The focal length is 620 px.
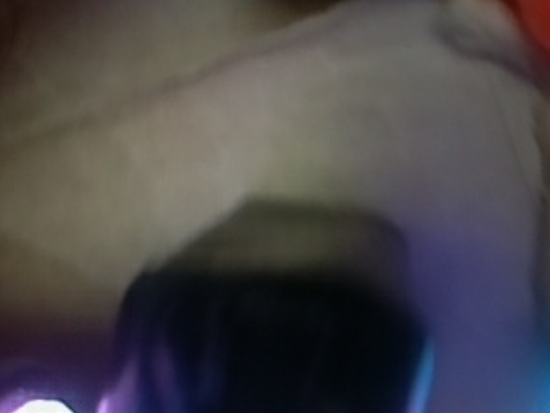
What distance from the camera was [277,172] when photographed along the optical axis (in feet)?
0.276

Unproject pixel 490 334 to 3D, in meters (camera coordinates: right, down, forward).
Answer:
(0.029, 0.017, 0.084)

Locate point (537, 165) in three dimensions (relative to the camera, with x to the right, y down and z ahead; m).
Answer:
(0.034, -0.005, 0.079)

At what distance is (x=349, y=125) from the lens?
0.082 meters

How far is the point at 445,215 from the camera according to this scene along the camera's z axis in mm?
82

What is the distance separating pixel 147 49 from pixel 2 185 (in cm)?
3.0

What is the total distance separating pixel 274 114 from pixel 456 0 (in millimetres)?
27

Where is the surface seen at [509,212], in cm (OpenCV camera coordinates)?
(3.1, 0.1, 8.0)

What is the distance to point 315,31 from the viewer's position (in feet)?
0.263

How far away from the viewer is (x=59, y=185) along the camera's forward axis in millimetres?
89

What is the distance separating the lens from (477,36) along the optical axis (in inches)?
2.99

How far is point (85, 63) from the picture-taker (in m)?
0.085

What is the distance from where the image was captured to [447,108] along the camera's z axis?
7.9cm

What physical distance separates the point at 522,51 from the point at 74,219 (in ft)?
0.212

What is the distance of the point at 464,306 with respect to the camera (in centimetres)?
8.4
